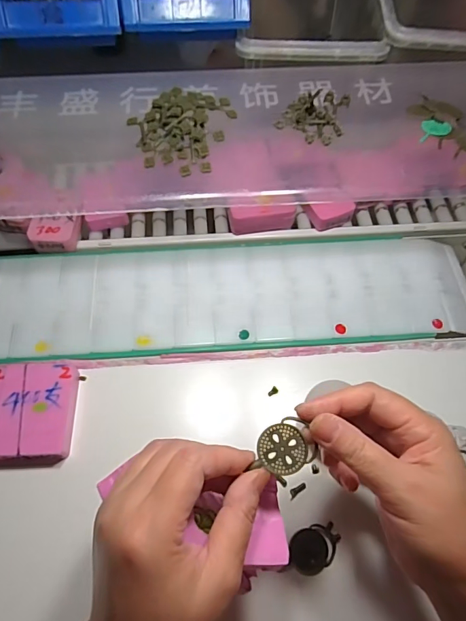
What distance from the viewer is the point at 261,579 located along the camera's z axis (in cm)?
30.4

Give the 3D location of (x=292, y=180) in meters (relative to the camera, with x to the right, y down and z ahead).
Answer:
(0.068, -0.149, 0.486)

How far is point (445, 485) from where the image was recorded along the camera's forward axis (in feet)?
0.711

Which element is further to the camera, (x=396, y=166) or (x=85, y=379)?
(x=396, y=166)

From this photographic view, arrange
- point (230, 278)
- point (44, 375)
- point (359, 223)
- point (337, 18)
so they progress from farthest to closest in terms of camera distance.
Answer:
point (337, 18), point (359, 223), point (230, 278), point (44, 375)

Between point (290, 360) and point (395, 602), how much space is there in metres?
0.202

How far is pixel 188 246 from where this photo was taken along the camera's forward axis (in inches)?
17.71

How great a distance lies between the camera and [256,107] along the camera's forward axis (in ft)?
1.360

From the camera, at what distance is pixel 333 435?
23.3 centimetres

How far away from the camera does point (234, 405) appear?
375 mm

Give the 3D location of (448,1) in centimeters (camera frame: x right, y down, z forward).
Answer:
(28.4, -40.8, 57.0)

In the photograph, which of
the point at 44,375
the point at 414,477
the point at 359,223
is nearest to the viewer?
the point at 414,477

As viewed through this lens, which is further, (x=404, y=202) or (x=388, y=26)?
(x=404, y=202)

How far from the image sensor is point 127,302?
16.08 inches

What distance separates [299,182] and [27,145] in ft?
1.072

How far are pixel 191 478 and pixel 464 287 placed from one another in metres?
0.375

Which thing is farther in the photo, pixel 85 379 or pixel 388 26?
pixel 388 26

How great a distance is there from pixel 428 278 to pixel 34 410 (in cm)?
39.5

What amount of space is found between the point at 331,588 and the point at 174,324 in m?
0.252

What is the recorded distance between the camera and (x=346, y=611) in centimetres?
29.7

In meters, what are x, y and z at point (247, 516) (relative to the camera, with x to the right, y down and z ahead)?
(0.008, 0.110, 0.218)

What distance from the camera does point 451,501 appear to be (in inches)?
8.37

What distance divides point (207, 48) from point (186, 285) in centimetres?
38.4
